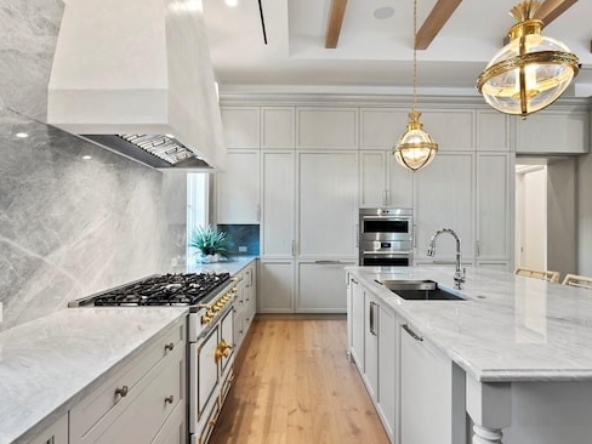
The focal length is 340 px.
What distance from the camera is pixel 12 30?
1369 mm

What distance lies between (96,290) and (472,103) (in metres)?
4.67

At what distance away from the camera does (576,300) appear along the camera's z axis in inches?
68.8

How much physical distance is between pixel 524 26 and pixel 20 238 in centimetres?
258

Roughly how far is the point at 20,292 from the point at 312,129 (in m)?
3.65

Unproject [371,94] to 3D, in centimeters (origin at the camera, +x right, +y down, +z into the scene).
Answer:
(103, -174, 462)

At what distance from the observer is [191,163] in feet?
8.71

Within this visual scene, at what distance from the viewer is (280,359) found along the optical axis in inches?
125

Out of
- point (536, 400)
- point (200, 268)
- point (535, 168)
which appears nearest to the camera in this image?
point (536, 400)

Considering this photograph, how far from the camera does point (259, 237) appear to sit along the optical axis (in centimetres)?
456

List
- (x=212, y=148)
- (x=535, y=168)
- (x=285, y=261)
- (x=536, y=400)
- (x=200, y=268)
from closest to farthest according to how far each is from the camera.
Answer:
1. (x=536, y=400)
2. (x=212, y=148)
3. (x=200, y=268)
4. (x=285, y=261)
5. (x=535, y=168)

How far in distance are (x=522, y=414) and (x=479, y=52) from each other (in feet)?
13.6

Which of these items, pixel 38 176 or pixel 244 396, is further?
pixel 244 396

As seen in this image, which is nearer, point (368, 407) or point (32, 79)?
point (32, 79)

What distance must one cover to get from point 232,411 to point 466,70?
450cm

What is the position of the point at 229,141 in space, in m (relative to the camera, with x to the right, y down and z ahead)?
(-0.86, -1.05, 4.44)

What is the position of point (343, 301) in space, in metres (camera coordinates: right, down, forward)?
(0.62, 1.02, 4.44)

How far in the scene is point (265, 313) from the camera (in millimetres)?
4415

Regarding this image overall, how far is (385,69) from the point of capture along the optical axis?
423 centimetres

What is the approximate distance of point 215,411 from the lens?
6.73 ft

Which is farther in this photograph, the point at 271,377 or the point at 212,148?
the point at 271,377

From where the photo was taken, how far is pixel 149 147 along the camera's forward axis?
210 centimetres

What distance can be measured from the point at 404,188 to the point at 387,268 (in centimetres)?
169
